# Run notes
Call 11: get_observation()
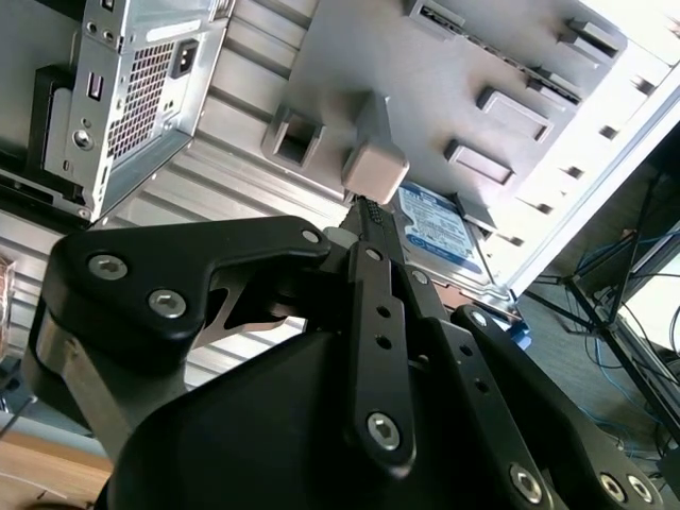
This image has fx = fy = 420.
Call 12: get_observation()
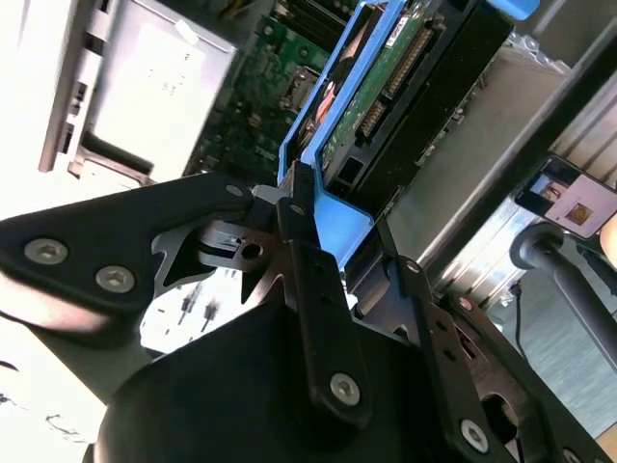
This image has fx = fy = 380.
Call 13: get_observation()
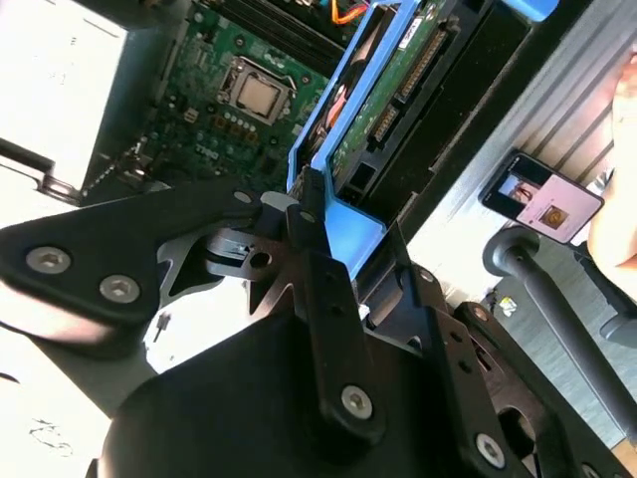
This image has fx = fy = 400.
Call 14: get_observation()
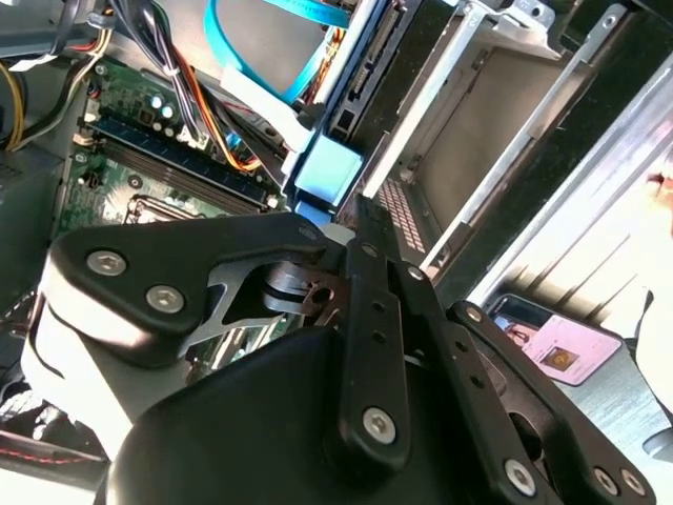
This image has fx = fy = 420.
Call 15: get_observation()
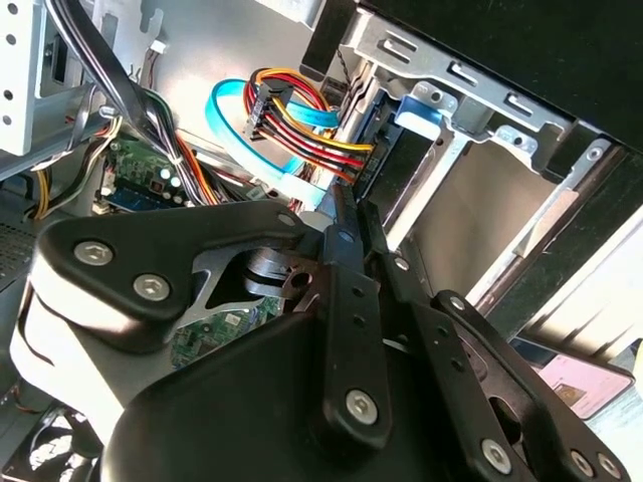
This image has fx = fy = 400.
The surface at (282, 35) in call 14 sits 30.0 cm from the camera.
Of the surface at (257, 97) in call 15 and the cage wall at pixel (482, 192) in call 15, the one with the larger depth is the cage wall at pixel (482, 192) in call 15.
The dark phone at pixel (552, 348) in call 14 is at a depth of 43.4 cm.
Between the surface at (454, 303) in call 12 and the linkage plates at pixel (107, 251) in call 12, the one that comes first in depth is the linkage plates at pixel (107, 251) in call 12.
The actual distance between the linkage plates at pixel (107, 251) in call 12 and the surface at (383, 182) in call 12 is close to 9.2 cm.
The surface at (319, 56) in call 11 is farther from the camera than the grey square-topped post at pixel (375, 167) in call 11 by 10.0 cm.
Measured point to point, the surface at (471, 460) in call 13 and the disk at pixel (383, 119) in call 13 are 9.8 cm apart.
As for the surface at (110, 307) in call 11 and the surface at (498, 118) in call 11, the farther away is the surface at (498, 118) in call 11.
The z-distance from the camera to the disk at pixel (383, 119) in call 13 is 12.8 cm.
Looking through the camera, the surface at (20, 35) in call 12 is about 25.3 cm away.
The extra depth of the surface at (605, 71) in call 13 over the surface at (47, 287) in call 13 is 38.1 cm.
